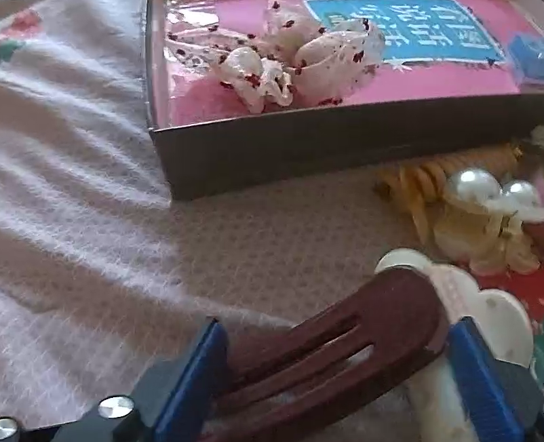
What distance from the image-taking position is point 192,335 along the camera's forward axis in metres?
0.131

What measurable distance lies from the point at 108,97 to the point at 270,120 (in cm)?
10.5

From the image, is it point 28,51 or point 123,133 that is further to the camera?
point 28,51

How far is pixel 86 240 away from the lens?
0.152 metres

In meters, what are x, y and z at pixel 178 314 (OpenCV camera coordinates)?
(-0.031, 0.030, 0.134)

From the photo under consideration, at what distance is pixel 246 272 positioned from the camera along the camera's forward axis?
0.487 ft

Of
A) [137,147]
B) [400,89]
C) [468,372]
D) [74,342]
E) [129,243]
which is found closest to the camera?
[468,372]

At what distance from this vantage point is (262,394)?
112 millimetres

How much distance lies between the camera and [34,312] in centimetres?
13.1

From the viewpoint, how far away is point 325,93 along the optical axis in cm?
16.5

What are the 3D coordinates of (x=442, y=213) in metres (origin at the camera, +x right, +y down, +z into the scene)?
(0.067, -0.003, 0.154)

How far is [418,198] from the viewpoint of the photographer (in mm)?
158

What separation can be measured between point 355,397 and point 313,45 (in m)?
0.143

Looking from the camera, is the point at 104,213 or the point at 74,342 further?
the point at 104,213

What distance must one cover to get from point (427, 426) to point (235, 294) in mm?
77

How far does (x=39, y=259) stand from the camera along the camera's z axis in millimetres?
141

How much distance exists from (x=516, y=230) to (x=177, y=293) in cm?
12.5

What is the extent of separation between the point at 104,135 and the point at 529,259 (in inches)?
7.49

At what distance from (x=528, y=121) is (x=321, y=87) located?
0.105 meters

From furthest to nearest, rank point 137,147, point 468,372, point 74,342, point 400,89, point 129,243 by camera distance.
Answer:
point 400,89
point 137,147
point 129,243
point 74,342
point 468,372

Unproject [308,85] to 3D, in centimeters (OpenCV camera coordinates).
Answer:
(1.4, -5.6, 16.5)

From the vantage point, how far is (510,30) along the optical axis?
25.3cm

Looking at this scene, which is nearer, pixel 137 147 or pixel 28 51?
pixel 137 147
